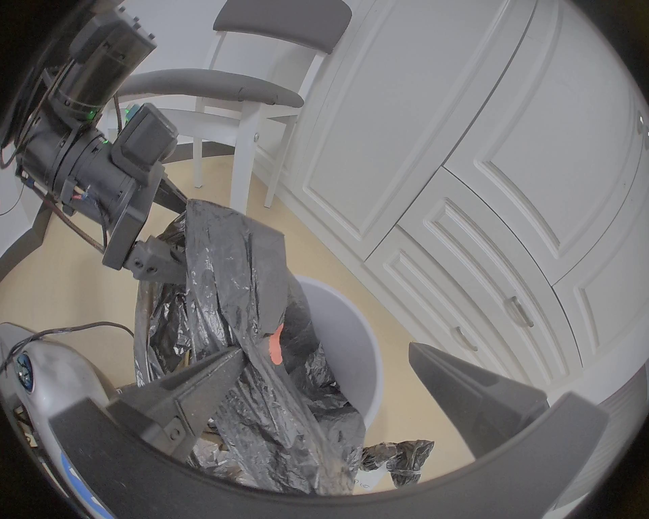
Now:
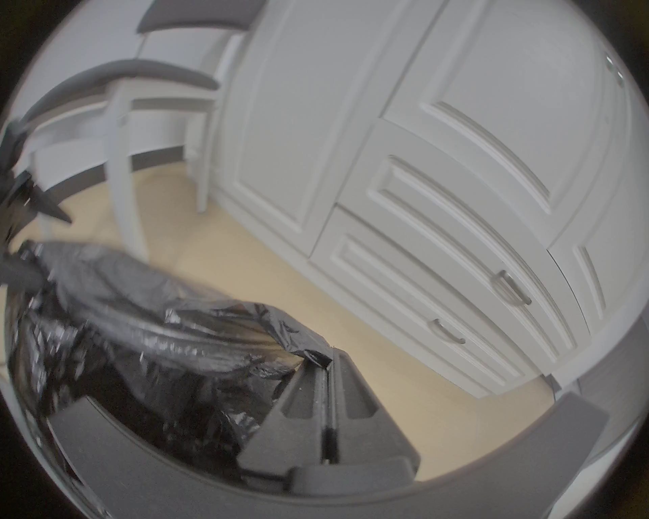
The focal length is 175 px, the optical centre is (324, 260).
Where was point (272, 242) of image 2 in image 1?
[331, 243]
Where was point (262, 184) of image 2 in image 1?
[332, 196]
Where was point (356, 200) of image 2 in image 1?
[412, 225]
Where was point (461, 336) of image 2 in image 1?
[475, 344]
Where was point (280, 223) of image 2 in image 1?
[342, 230]
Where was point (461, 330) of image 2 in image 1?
[475, 339]
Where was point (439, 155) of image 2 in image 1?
[481, 204]
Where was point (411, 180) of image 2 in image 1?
[457, 218]
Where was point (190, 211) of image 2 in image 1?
[257, 205]
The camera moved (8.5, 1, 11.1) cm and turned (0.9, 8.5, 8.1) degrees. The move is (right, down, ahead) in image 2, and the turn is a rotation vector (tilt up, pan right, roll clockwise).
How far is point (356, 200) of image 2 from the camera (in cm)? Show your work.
Same point in image 1: (412, 225)
Lens distortion: too large to triangulate
Depth by eye ≈ 33.7 cm
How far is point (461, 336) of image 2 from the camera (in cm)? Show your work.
Same point in image 1: (475, 344)
Lens distortion: too large to triangulate
Depth by eye ≈ 34.2 cm
